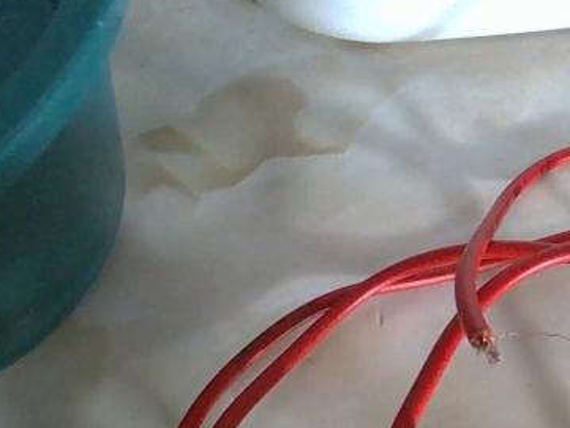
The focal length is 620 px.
Q1. How far away does the surface at (236, 409) sit from the point where this was shot? Give it in millimetres.
A1. ~108 millimetres.

Q2. Compute the norm of the vector from the table at pixel (308, 191) to the surface at (547, 201). Give it in millimetres.
A2. ~53 millimetres.

Q3. closest to cam between the surface at (212, 198) and the surface at (37, 49)?
A3. The surface at (37, 49).

